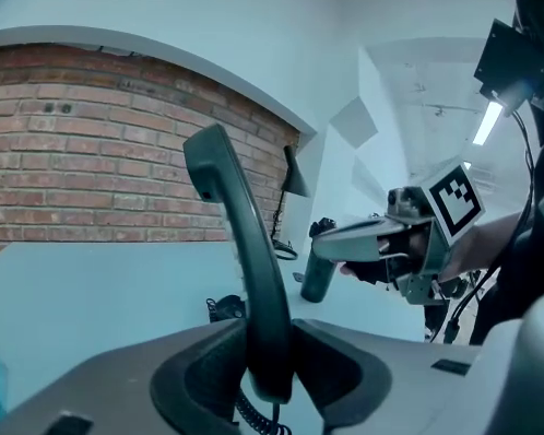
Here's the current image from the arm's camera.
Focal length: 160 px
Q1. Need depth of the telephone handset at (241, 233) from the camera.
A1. 92 mm

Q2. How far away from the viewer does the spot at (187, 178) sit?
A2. 609 mm

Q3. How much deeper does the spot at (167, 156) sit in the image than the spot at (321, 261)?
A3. 154 mm

